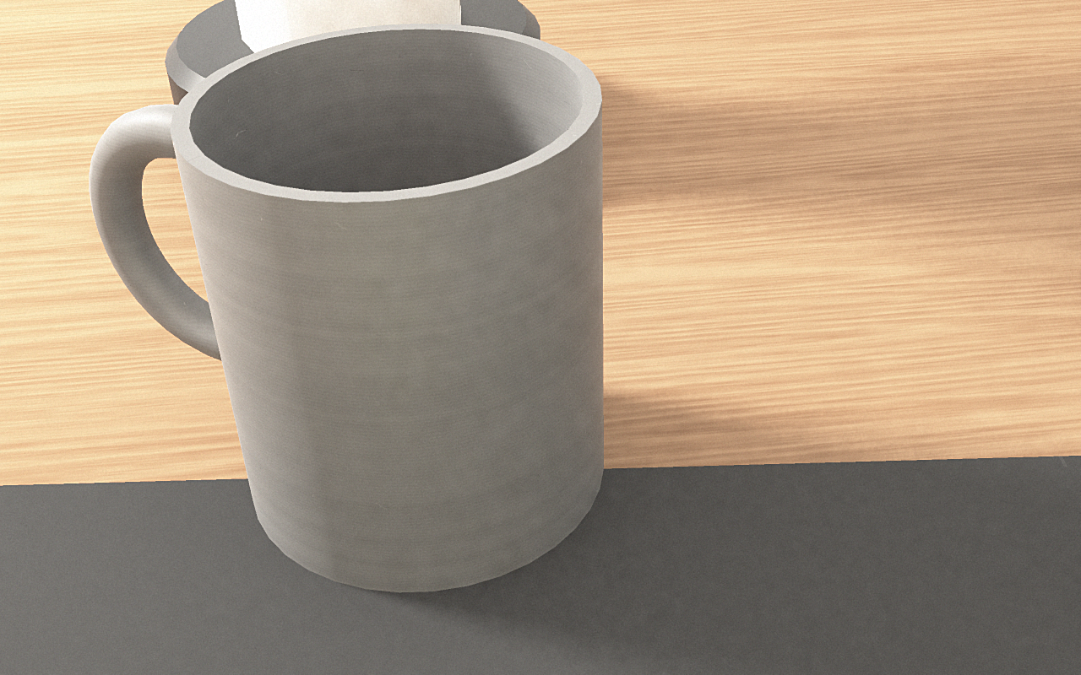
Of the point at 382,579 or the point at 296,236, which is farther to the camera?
the point at 382,579

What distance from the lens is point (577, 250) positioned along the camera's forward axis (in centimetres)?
20.0

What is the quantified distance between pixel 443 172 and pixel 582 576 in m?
0.09

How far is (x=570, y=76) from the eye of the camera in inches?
8.41

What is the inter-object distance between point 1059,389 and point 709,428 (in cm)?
7.8

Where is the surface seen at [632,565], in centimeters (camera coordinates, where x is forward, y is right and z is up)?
(22.4, 1.7, -4.2)

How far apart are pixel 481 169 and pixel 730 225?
10.5 cm

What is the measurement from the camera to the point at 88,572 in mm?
227

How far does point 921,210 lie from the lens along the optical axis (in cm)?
33.2

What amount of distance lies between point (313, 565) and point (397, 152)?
83mm

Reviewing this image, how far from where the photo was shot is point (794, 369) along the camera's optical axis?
0.28 meters

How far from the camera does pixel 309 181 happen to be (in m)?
0.24

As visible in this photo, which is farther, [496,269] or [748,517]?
[748,517]

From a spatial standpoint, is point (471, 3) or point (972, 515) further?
point (471, 3)

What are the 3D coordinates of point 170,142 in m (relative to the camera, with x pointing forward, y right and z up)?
(0.224, -0.068, 0.036)

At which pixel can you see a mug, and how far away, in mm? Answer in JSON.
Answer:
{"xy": [390, 304], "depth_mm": 185}

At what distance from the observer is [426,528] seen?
8.32 inches

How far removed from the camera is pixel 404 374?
193 millimetres
